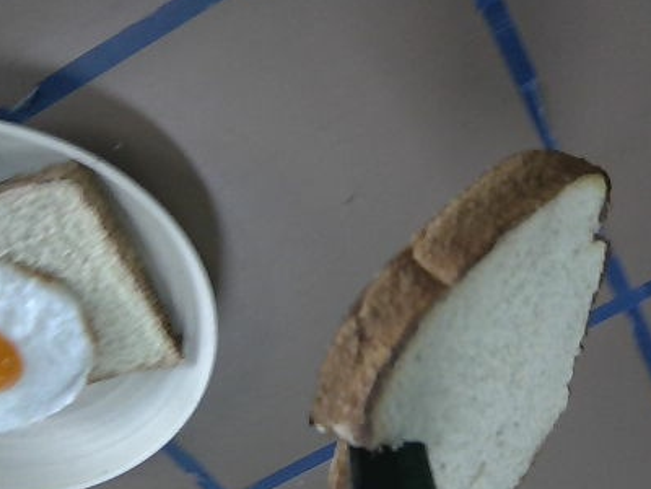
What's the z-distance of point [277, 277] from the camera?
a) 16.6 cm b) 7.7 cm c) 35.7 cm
c)
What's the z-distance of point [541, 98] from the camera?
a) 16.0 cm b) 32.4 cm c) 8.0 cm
b)
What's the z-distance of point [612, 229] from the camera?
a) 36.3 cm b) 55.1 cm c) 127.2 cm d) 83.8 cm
a)
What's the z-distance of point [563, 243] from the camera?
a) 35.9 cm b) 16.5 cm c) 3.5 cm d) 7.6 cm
b)
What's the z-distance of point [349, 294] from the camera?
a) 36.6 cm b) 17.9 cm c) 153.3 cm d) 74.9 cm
a)
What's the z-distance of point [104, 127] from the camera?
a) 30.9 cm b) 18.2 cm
a)
